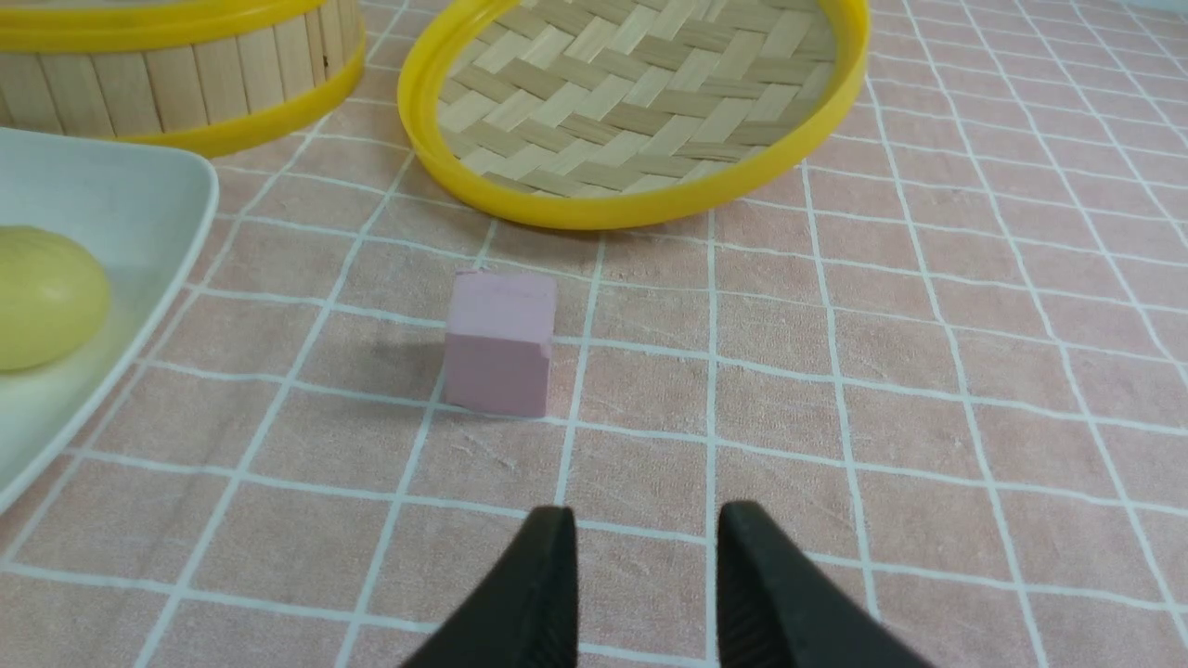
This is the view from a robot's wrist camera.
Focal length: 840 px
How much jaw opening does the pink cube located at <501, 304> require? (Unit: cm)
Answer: 3 centimeters
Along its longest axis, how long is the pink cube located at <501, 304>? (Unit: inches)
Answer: 2 inches
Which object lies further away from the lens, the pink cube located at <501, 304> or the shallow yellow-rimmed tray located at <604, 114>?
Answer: the shallow yellow-rimmed tray
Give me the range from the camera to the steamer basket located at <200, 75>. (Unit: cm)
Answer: 36 centimeters
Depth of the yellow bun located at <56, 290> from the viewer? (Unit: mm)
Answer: 260 millimeters
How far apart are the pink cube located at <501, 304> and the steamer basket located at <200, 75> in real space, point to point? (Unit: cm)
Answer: 19 centimeters
